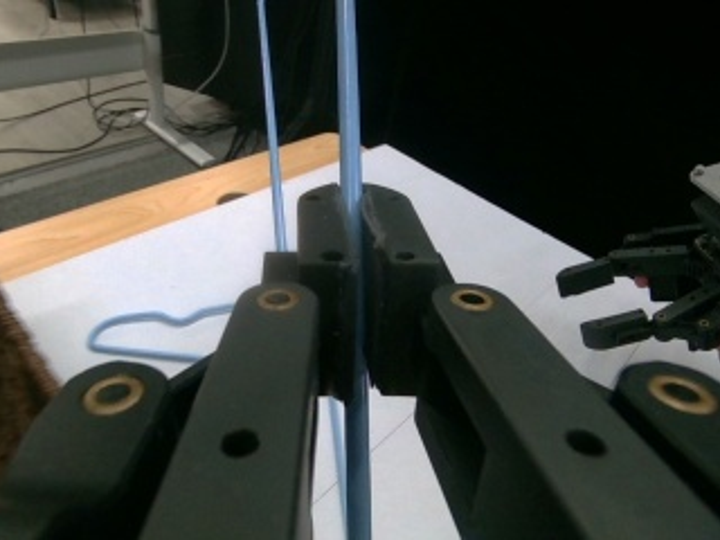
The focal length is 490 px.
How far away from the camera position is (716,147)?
3.331 feet

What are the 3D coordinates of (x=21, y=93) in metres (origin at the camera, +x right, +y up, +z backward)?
(-1.486, 0.778, -2.004)

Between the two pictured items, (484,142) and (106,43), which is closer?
(484,142)

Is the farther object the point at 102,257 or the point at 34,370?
the point at 102,257

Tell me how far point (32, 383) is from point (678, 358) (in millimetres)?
513

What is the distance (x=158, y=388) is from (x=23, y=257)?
0.470m

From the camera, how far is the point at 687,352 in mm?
482

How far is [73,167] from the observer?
166.3cm

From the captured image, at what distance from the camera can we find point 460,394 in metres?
0.068

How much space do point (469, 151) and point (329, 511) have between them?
4.058ft

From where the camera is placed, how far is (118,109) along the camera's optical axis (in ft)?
6.697

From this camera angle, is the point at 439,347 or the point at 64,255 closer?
the point at 439,347

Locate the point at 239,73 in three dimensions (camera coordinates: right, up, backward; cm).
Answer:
(-47.2, 77.2, -187.3)

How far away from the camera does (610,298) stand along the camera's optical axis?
20.66 inches

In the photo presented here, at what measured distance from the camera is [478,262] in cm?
53.0

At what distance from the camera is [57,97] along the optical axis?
202.7 centimetres

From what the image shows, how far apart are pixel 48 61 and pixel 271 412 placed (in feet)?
6.092

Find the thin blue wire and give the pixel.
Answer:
(349, 102)
